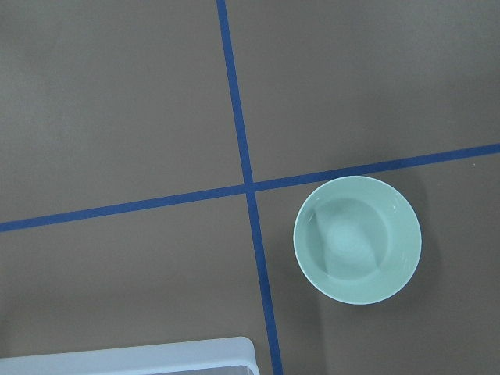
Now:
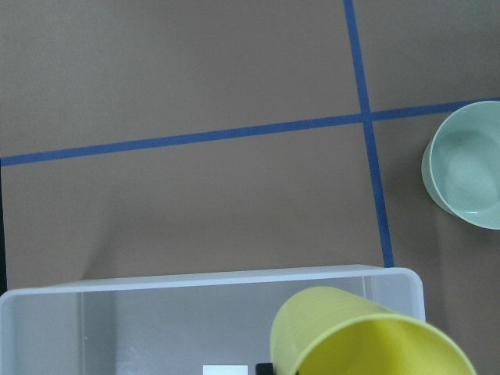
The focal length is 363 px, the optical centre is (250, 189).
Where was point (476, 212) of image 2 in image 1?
[355, 280]
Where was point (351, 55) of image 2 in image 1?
[234, 128]
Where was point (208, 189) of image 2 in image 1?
[98, 264]
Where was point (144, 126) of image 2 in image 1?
[38, 204]
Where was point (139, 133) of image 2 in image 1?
[33, 210]
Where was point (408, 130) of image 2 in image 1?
[289, 200]
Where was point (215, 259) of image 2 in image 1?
[104, 333]
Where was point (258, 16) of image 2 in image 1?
[146, 94]
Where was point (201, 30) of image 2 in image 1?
[93, 109]
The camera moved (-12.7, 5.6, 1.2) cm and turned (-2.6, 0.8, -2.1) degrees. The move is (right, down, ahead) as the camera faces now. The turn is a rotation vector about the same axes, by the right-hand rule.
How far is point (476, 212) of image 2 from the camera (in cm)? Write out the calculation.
In image 1: (355, 280)
Lens distortion: small
Corrected for the turn = (355, 280) rotated by (2.6, -0.8, 2.1) degrees = (345, 266)
Parallax in x = 345 - 476 = -131 px
Pixels from centre = 345 - 250 = 95 px
Depth = (focal length × move right - pixels from centre × move ahead) / parallax = (363 × (-12.7) - 95 × 1.2) / (-131) = (-4610.1 - 114) / (-131) = -4724.1 / (-131) = 36.1 cm
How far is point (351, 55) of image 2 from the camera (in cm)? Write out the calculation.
In image 1: (234, 128)
Lens distortion: small
Corrected for the turn = (234, 128) rotated by (2.6, -0.8, 2.1) degrees = (231, 110)
Parallax in x = 231 - 351 = -120 px
Pixels from centre = 231 - 250 = -19 px
Depth = (focal length × move right - pixels from centre × move ahead) / parallax = (363 × (-12.7) - (-19) × 1.2) / (-120) = (-4610.1 - (-22.8)) / (-120) = -4587.3 / (-120) = 38.2 cm
